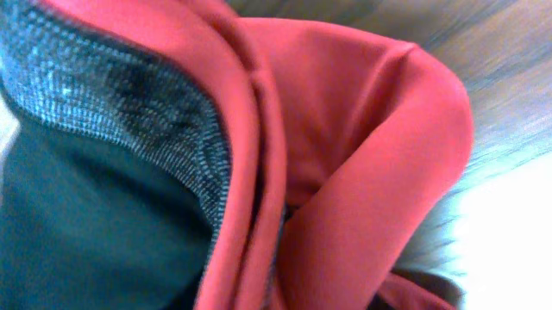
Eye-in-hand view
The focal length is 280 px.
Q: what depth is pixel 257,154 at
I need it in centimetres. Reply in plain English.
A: From where the picture was taken, pixel 257,154 is about 7.4 cm away.
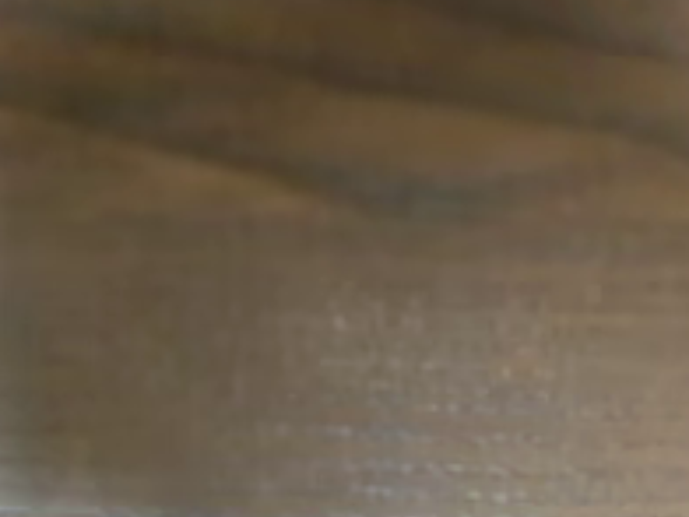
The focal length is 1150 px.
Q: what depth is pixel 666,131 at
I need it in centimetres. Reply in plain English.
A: From where the picture was taken, pixel 666,131 is about 19.7 cm away.
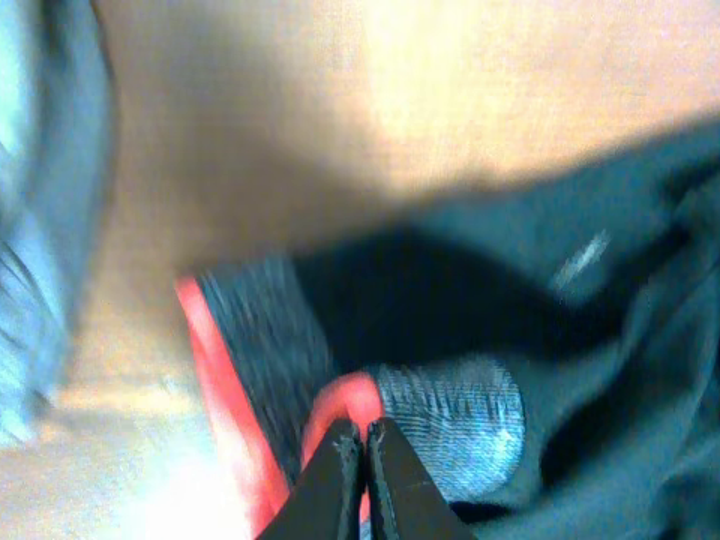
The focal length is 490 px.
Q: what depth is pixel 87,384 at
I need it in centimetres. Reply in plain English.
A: From where the picture was taken, pixel 87,384 is about 20.1 cm away.
